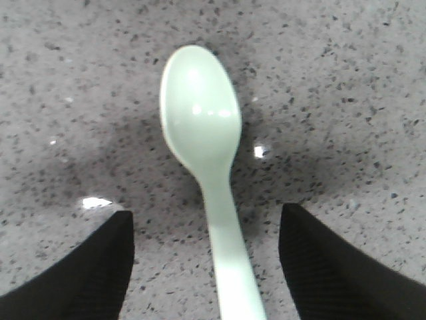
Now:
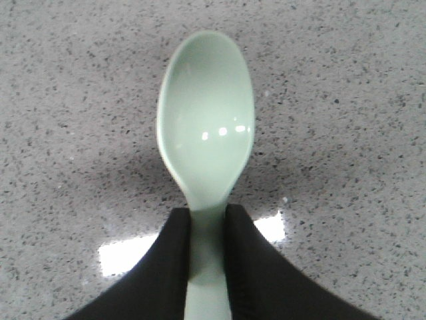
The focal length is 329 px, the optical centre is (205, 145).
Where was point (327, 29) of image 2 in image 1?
out of view
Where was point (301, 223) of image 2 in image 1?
[394, 196]
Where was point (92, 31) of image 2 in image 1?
out of view
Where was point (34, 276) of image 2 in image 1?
[24, 266]
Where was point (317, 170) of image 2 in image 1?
[425, 125]
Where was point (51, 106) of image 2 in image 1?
[30, 12]
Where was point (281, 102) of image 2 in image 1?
[389, 22]
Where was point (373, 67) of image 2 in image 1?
out of view
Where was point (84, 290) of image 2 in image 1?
hidden
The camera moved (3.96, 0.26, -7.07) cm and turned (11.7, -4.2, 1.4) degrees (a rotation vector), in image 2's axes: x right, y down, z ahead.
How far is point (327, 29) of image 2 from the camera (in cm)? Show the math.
Match in image 1: out of view, so can't triangulate
Depth ≈ 22.0 cm
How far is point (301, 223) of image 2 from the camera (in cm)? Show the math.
Match in image 1: (394, 196)
Lens distortion: small
Corrected for the turn = (394, 196) rotated by (-11.7, 4.2, -1.4) degrees = (442, 267)
Parallax in x = 442 - 301 = 141 px
Pixels from centre = 442 - 205 = 237 px
Depth = (focal length · move right - pixels from centre · move ahead) / parallax = (329 · 3.96 - 237 · (-7.07)) / 141 = (1302.84 - (-1675.59)) / 141 = 2978.43 / 141 = 21.1 cm
